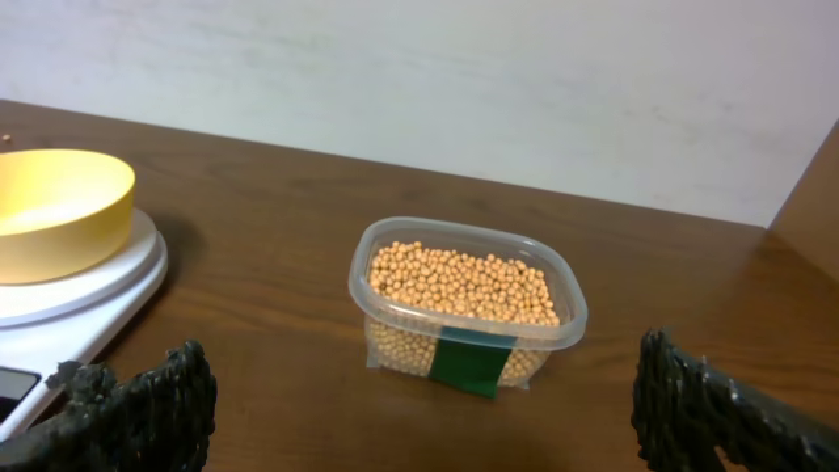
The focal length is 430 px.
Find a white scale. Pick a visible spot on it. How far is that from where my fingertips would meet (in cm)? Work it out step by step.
Where the fingertips would meet: pixel (414, 389), depth ≈ 9.5 cm
White scale: pixel (66, 315), depth ≈ 26.9 cm
Ahead = object depth - fingertip depth = 26.9 - 9.5 = 17.4 cm
Right of the fingertips ≈ -22.3 cm
Down from the fingertips ≈ 1.7 cm
Distance = sqrt(ahead^2 + right^2 + down^2) = sqrt(17.4^2 + (-22.3)^2 + 1.7^2) = 28.3 cm
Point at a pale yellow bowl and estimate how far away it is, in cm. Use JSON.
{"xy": [66, 188], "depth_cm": 31.7}
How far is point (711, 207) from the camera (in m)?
0.648
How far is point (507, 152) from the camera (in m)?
0.607
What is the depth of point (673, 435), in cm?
7.7
